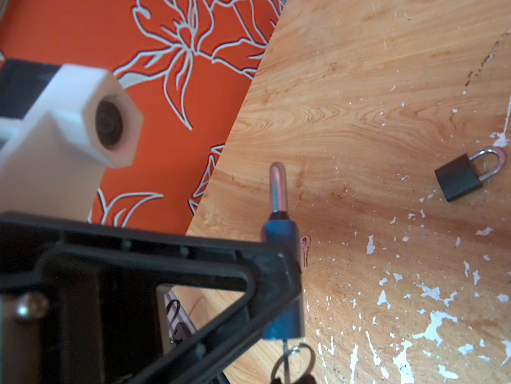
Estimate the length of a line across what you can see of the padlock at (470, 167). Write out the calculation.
Real size: about 3.0 cm
Endpoints: (464, 154), (480, 186)
Size in pixels = sqrt((480 - 464)^2 + (186 - 154)^2) = 36 px
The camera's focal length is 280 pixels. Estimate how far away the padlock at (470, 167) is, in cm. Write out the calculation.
Distance = focal length * real size / size in pixels = 280 * 3.0 / 36 = 23.3 cm
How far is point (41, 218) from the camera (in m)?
0.07
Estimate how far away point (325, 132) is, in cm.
41.7
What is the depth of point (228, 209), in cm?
55.2
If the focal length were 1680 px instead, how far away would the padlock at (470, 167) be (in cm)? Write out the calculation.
Distance = focal length * real size / size in pixels = 1680 * 3.0 / 36 = 140.0 cm
